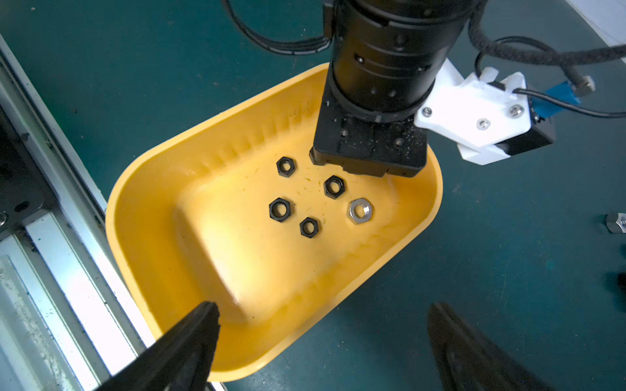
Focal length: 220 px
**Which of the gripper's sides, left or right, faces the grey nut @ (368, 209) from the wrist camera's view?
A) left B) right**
B

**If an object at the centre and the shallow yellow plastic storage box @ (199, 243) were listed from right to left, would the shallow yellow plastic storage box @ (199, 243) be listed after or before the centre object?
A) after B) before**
A

